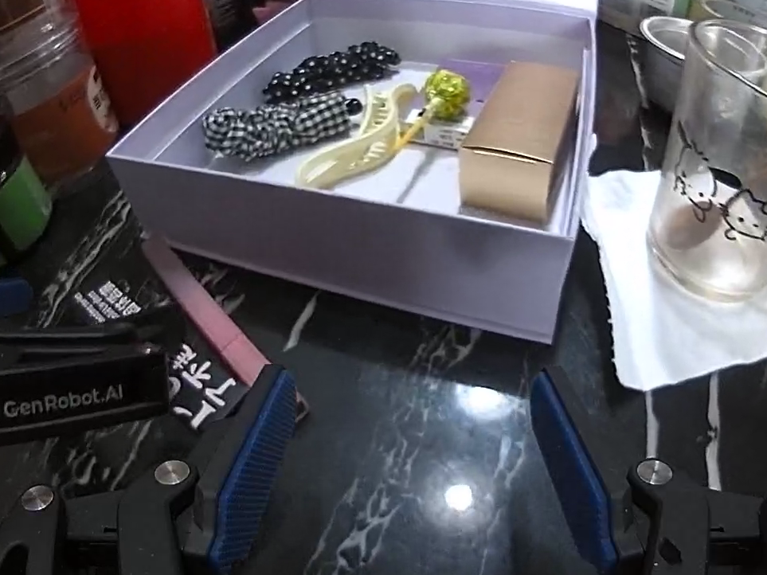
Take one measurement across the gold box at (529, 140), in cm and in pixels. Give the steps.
Real size: about 4.4 cm
Edge pixels: (473, 126), (562, 149)
Apparent size = sqrt((562 - 473)^2 + (149 - 126)^2) = 92 px
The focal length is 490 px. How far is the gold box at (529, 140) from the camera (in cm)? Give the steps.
Distance from the camera = focal length * real size / apparent size = 490 * 4.4 / 92 = 23.4 cm
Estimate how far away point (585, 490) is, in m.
0.077
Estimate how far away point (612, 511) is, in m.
0.069
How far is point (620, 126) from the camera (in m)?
0.301
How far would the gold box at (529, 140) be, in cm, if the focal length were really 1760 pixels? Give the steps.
Distance from the camera = focal length * real size / apparent size = 1760 * 4.4 / 92 = 84.2 cm
